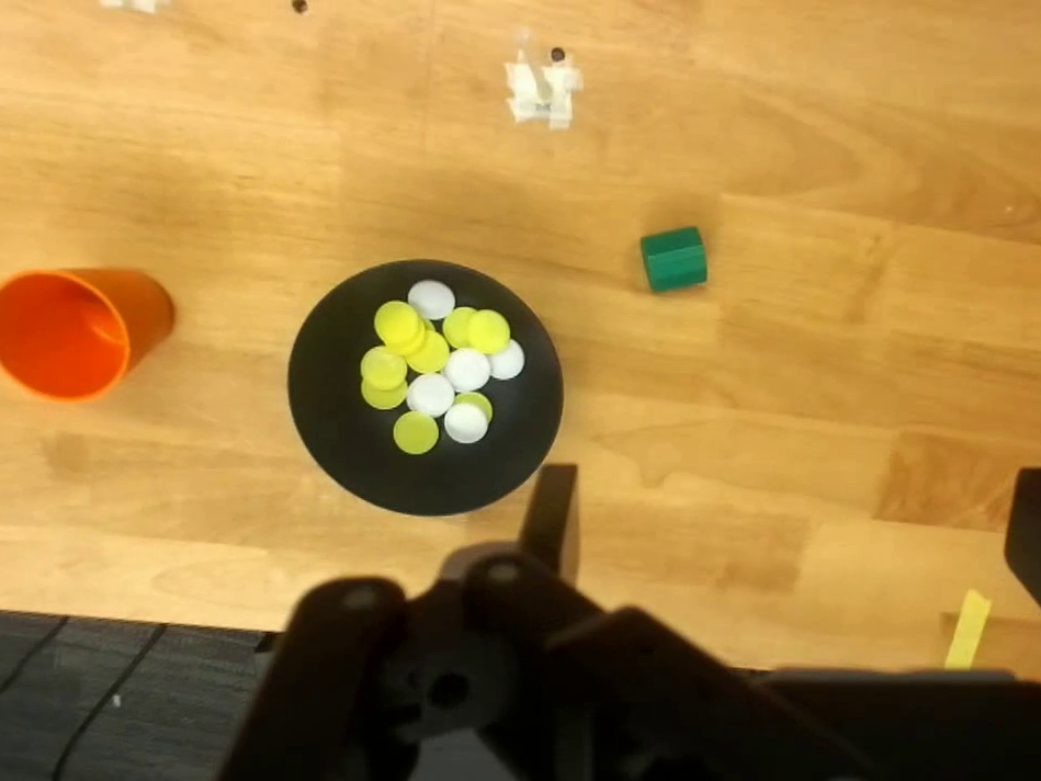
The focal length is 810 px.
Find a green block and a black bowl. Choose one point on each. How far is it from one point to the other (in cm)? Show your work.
Green block: pixel (675, 261), depth ~ 52.4 cm
Black bowl: pixel (334, 433), depth ~ 53.2 cm
Gap in the image plane ~ 25.1 cm
Depth gap = 53.2 - 52.4 = 0.8 cm
Straight-line distance = sqrt(gap in the image plane**2 + depth gap**2) = sqrt(25.1**2 + 0.8**2) = 25.1 cm
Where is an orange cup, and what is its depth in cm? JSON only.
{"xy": [77, 334], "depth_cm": 51.6}
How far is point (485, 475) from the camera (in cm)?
54.9
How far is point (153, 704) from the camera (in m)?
1.437
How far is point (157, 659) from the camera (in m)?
1.413
